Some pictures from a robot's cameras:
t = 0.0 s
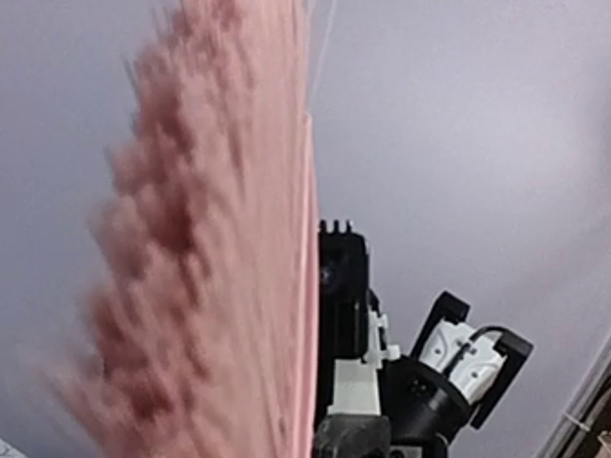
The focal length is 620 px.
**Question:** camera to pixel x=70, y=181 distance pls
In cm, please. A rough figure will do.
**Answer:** Maybe 74 cm.

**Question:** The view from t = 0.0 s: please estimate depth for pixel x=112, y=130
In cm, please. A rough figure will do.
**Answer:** 74 cm or so.

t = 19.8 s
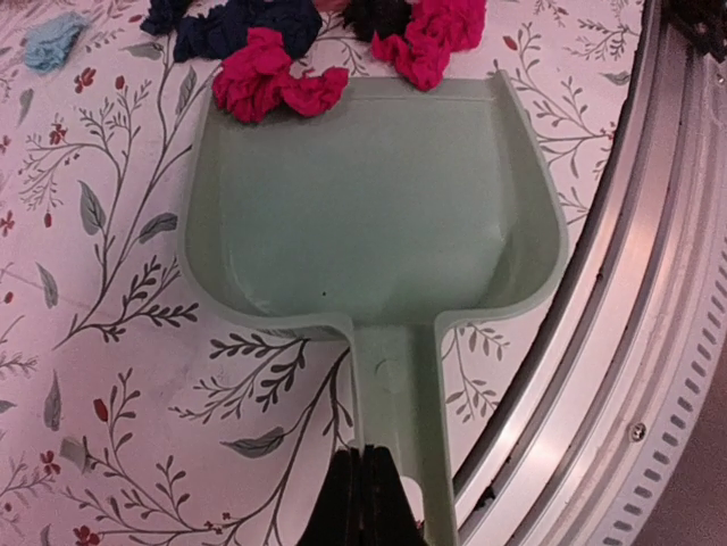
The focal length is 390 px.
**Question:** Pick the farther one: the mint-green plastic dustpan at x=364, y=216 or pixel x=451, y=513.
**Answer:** The mint-green plastic dustpan at x=364, y=216 is further away.

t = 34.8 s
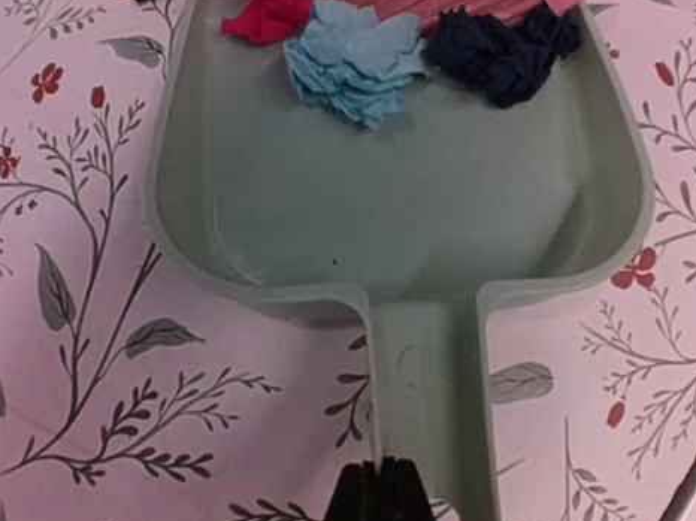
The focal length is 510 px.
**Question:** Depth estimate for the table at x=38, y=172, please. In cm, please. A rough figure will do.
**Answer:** Close to 16 cm.

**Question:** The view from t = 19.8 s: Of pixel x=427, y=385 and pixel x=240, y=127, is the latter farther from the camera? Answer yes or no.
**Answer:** Yes.

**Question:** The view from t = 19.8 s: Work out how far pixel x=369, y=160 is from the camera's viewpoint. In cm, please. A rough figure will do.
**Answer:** 16 cm.

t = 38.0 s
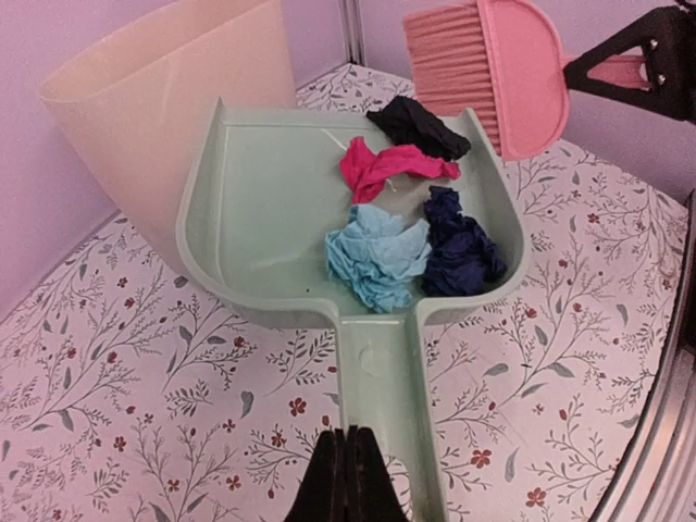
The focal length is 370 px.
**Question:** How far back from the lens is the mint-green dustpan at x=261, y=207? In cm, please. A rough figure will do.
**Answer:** Approximately 16 cm.

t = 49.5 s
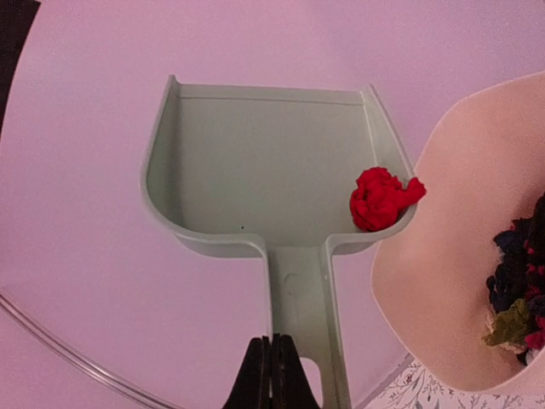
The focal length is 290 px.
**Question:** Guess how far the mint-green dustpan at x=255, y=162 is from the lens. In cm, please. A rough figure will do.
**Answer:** Roughly 16 cm from the viewpoint.

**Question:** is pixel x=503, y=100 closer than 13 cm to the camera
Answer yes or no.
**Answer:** No.

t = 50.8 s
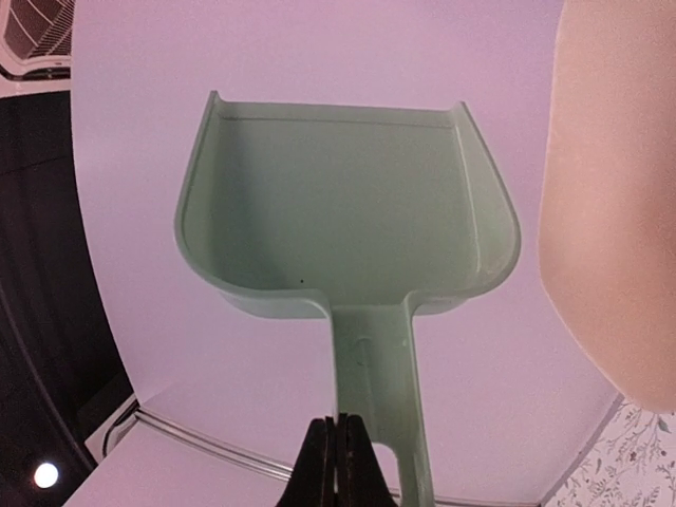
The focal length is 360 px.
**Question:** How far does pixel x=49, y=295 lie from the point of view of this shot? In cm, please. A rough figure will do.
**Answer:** Estimated at 169 cm.

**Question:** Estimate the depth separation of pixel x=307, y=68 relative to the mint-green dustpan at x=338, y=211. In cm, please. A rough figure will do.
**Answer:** Pixel x=307, y=68 is 22 cm farther back.

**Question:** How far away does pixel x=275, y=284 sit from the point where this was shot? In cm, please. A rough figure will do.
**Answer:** It's about 15 cm away.

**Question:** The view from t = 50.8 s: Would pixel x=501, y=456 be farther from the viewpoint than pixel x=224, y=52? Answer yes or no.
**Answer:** Yes.

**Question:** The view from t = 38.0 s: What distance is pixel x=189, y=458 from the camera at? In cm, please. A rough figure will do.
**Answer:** It's 29 cm away.

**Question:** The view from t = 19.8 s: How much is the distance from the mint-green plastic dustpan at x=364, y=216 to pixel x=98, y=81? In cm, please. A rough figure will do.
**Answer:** Roughly 17 cm in a straight line.

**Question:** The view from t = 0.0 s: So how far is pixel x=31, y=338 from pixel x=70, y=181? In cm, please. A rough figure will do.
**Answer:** It comes to 21 cm.

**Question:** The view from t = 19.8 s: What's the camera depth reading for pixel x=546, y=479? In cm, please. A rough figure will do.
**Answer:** 15 cm, roughly.

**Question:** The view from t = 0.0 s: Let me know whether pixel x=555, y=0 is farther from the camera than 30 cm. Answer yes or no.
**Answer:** Yes.

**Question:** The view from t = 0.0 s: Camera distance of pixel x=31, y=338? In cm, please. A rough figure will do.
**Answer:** 74 cm or so.

